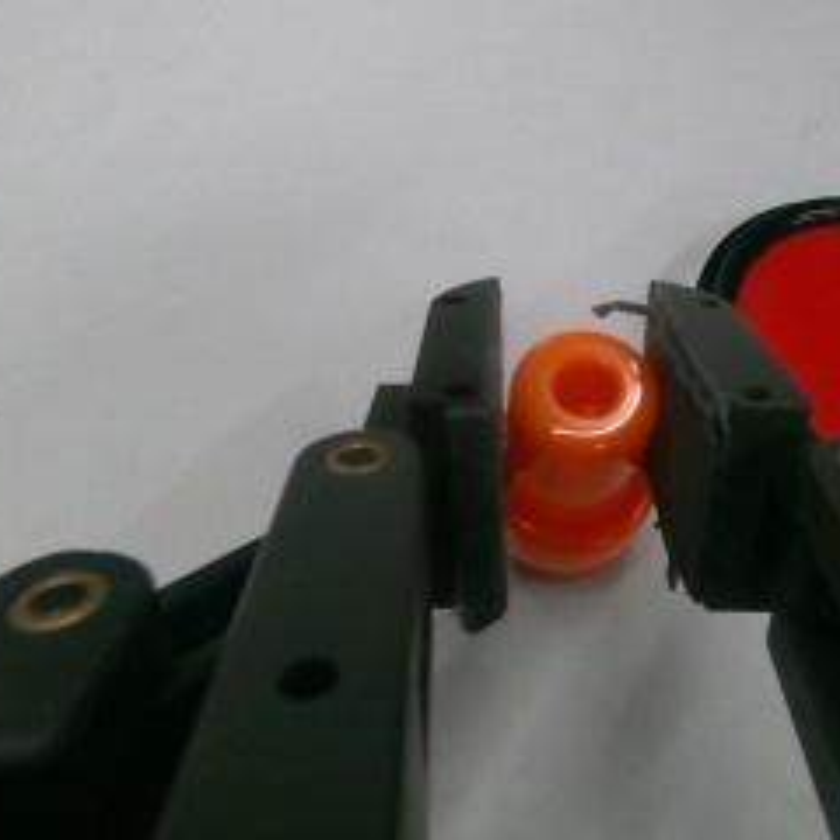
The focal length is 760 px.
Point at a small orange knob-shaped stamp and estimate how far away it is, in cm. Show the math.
Position in the image: (586, 393)
Opposite edges: (582, 334), (582, 575)
Span in the image = 575 - 334 = 241 px
True span ≈ 3.4 cm
Distance from the camera = focal length × true span / span in the image = 760 × 3.4 / 241 = 10.7 cm
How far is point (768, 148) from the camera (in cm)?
16.4
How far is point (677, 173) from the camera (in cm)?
15.7
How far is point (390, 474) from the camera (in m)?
0.075
